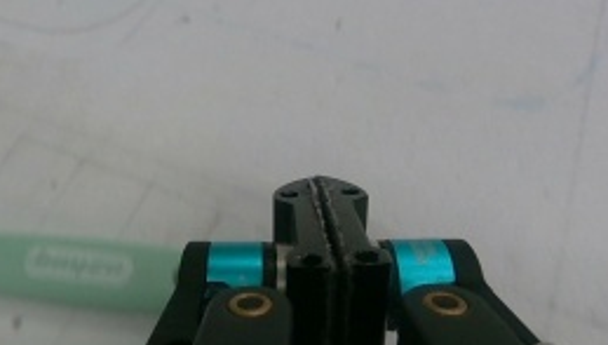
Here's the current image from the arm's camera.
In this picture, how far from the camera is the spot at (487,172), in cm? 13.6
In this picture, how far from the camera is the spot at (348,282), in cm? 6.3
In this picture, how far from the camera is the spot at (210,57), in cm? 15.0
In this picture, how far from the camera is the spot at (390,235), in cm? 12.5
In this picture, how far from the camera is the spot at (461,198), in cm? 13.1
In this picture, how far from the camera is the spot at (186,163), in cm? 13.1
